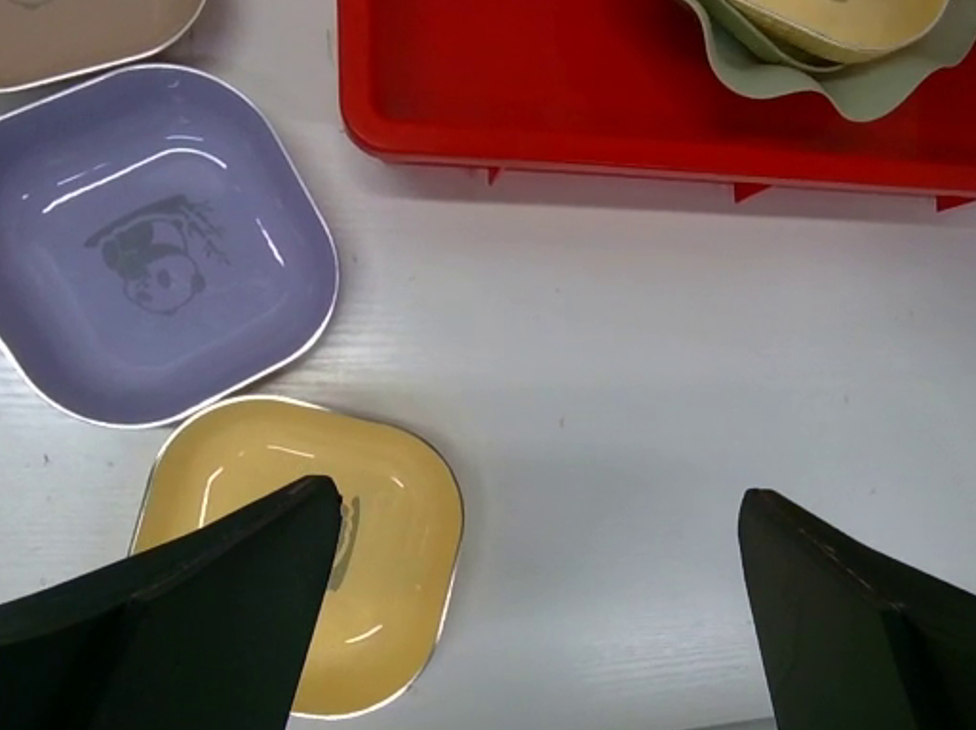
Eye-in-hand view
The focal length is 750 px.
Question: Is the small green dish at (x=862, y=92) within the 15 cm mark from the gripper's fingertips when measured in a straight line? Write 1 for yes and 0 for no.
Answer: 0

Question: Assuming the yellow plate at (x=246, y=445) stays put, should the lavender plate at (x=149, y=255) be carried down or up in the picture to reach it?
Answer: down

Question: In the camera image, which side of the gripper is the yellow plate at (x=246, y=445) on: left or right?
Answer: left

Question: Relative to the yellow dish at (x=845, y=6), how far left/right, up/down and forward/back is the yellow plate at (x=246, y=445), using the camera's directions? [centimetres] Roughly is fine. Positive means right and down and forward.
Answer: [-31, +24, -4]

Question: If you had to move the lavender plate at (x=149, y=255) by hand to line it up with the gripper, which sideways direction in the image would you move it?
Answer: right

